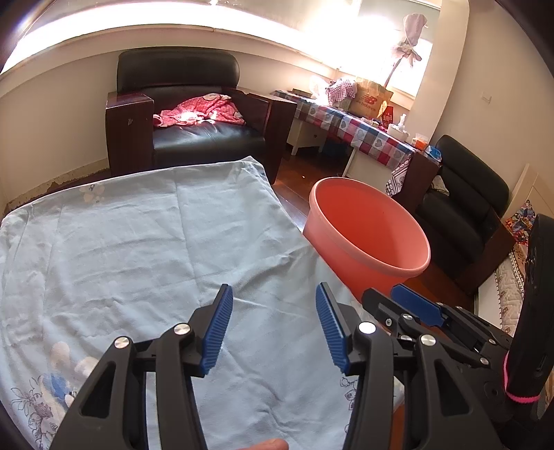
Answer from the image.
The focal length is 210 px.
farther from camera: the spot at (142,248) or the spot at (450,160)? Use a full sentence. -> In this photo, of the spot at (142,248) and the spot at (450,160), the more distant one is the spot at (450,160).
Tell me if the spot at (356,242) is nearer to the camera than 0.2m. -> No.
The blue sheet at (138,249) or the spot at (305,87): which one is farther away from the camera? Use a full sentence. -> As for the blue sheet at (138,249) and the spot at (305,87), the farther away is the spot at (305,87).
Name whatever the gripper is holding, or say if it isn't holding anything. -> It isn't holding anything.
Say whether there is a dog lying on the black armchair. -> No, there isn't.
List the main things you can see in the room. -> There is a table with a pale blue floral cloth, a large orange-red tub, black armchairs with dark wooden arms, a red patterned cloth on one of them, a cluttered side table with a checked cloth, and a black gripper with blue pads.
